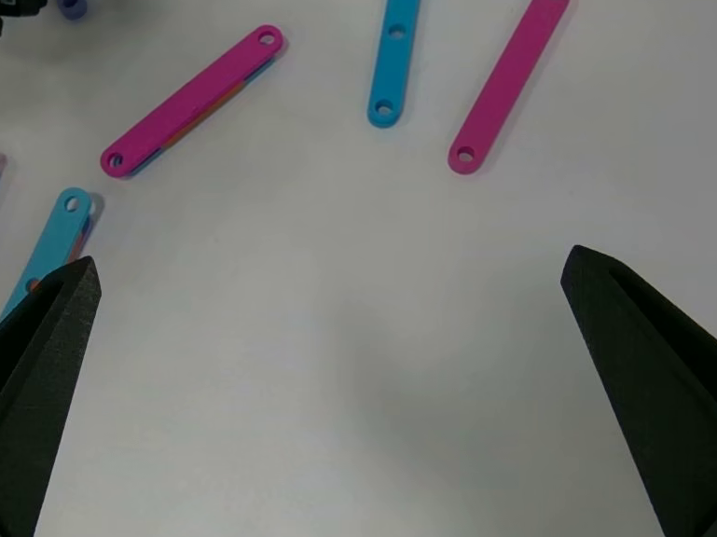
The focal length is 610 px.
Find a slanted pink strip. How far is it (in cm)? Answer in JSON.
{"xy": [192, 101], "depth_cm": 34.4}
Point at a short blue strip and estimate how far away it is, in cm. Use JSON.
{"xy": [395, 37], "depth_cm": 34.1}
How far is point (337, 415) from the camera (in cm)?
29.1
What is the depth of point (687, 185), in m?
0.298
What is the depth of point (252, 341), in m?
0.309
